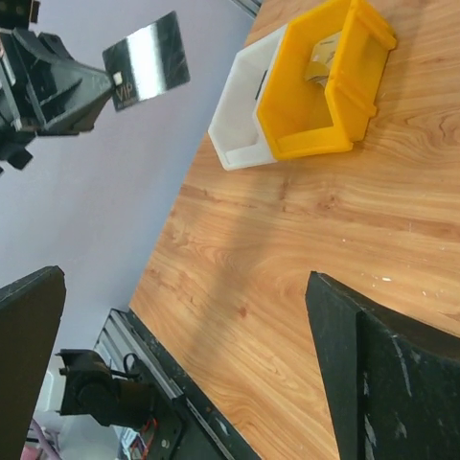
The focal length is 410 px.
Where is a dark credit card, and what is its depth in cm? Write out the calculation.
Position in the image: (146, 59)
Edge pixels: (134, 32), (159, 95)
Span in the image = sqrt((159 - 134)^2 + (95 - 32)^2) = 68 px
Actual span: about 5.3 cm
Depth = focal length * actual span / span in the image = 410 * 5.3 / 68 = 32.0 cm
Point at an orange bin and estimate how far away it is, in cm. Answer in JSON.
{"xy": [312, 117], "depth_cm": 54.6}
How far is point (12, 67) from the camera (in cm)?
37.8
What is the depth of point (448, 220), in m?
0.344
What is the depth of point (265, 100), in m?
0.518
